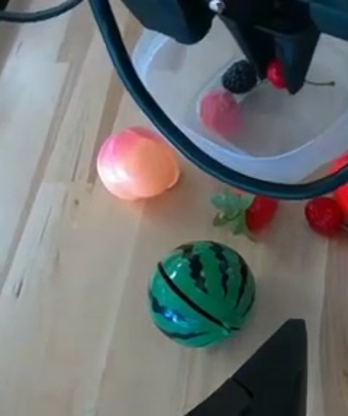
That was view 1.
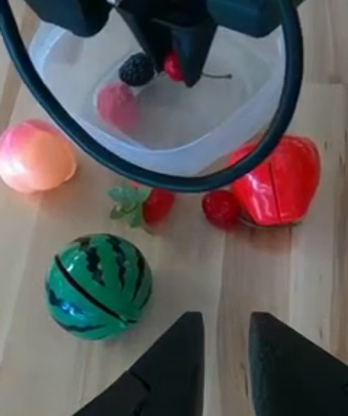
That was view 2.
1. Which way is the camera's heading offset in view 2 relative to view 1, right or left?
Right
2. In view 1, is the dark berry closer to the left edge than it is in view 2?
No
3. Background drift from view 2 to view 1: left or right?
Right
